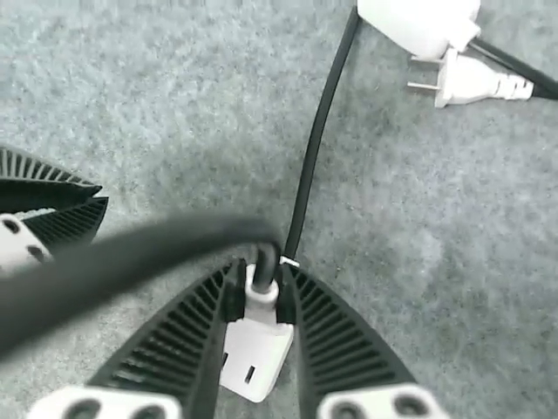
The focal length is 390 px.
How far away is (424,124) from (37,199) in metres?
0.163

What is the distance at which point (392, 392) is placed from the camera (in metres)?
0.075

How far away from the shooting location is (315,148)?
0.614 feet

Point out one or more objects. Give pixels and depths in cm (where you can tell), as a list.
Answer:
- blurred black cable (131, 262)
- loose two-prong plug (467, 81): 16.9 cm
- white outlet socket (253, 353): 15.4 cm

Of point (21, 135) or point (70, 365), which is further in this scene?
point (21, 135)

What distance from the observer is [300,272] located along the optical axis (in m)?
0.118

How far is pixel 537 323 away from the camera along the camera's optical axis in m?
0.155

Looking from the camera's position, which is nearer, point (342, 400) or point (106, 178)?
point (342, 400)

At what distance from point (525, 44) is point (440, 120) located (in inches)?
2.03

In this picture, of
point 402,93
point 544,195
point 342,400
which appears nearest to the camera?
point 342,400

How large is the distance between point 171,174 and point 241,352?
96 mm

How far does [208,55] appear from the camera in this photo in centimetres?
21.0

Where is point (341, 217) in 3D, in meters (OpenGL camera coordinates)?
(0.024, -0.004, -0.178)

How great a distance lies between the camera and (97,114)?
21.7cm

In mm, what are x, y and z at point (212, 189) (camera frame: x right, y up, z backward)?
(-37, 10, -194)

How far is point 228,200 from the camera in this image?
7.53 inches

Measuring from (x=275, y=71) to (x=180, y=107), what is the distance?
0.054 m

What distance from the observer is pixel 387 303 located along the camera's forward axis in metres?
0.167
